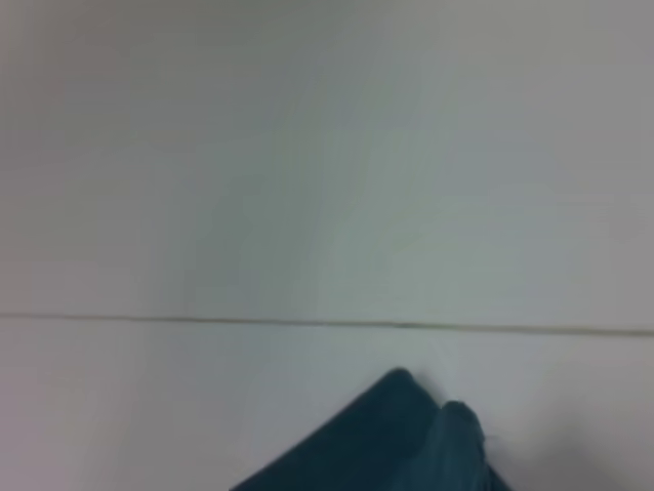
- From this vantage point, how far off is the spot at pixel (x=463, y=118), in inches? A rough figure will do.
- about 17 inches
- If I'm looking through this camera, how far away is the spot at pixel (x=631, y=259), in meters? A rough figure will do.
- about 0.33 meters
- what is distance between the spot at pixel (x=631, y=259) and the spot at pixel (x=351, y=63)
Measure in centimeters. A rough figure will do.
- about 28 centimeters
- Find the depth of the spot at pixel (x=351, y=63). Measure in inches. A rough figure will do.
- about 20 inches
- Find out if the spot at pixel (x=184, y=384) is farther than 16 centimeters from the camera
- yes
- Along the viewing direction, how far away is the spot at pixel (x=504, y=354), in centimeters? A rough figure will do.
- about 31 centimeters
